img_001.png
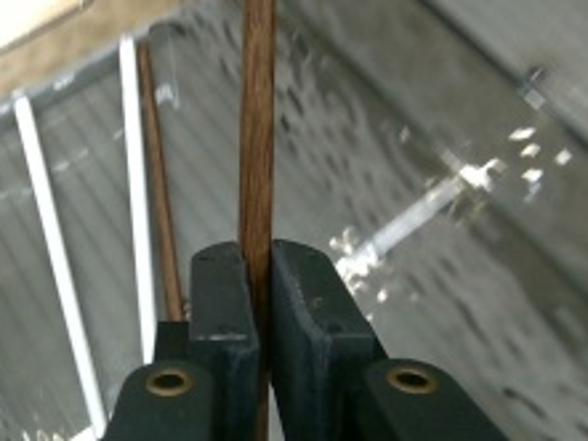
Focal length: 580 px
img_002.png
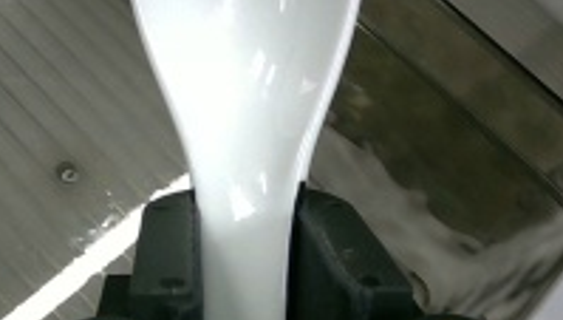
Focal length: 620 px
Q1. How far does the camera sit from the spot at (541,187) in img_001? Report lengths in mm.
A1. Roughly 188 mm

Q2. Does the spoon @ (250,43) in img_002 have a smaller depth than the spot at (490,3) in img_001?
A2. Yes

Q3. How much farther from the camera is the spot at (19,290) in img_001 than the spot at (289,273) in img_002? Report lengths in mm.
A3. 122 mm

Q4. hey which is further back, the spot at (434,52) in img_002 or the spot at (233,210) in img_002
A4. The spot at (434,52) in img_002

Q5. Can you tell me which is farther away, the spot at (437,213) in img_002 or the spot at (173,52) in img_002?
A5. The spot at (437,213) in img_002

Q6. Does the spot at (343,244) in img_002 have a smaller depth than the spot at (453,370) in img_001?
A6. Yes

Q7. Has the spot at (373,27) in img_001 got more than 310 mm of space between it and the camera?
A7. No

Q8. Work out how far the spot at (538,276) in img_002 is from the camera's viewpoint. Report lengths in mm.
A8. Roughly 174 mm

